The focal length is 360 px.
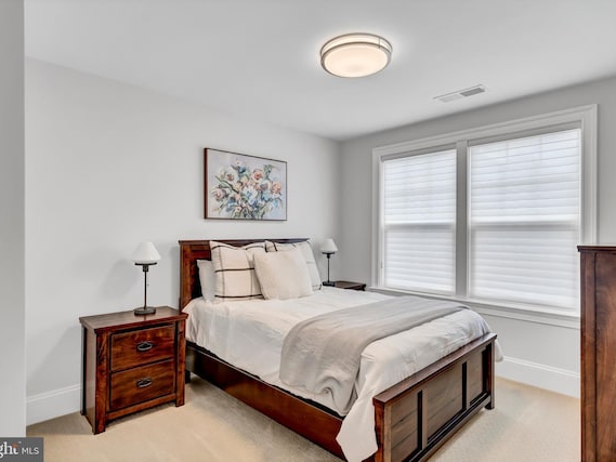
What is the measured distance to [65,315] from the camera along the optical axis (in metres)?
2.64

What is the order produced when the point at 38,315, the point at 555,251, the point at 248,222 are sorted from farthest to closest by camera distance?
the point at 248,222
the point at 555,251
the point at 38,315

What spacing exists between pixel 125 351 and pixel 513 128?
3.62 metres

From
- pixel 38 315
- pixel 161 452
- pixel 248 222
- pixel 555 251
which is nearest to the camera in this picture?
pixel 161 452

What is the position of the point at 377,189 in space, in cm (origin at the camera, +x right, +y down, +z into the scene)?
(84, -50, 433)

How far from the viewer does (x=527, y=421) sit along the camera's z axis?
8.10ft

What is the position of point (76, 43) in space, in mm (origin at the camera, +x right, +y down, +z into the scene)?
(-1465, -1186, 2310)

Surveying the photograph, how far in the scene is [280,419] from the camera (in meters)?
2.22

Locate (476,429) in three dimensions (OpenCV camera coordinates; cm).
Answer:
(112, 132, 237)

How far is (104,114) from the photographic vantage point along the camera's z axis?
9.22 feet

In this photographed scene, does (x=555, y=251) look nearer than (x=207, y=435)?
No

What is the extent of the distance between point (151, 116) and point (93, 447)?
7.96ft

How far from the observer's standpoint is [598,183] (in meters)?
2.75

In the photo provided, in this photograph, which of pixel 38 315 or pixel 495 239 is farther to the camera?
pixel 495 239

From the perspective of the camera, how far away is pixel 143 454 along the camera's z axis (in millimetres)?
2108

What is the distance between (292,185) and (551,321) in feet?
9.29

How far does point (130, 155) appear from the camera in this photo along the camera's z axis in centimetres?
294

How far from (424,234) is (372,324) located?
2023mm

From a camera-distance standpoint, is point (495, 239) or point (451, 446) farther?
point (495, 239)

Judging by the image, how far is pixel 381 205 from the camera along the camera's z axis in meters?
4.31

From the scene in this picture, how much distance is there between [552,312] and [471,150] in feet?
5.33

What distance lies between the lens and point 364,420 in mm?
1694

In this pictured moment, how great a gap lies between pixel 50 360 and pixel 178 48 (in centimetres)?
233
